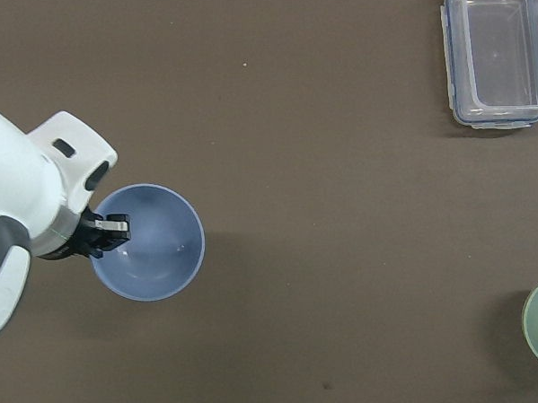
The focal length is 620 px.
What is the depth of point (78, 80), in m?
0.89
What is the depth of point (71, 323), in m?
0.84
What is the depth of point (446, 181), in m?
0.87
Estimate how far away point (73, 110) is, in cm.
88.1
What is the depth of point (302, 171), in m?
0.87
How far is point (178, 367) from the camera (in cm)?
83.9
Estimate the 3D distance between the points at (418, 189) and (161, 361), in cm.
43.2
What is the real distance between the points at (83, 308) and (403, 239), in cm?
45.2
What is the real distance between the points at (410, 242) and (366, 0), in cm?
35.7
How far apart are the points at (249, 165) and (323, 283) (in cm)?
19.5
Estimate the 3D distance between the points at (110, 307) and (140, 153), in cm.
22.0
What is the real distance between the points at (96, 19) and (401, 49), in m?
0.44
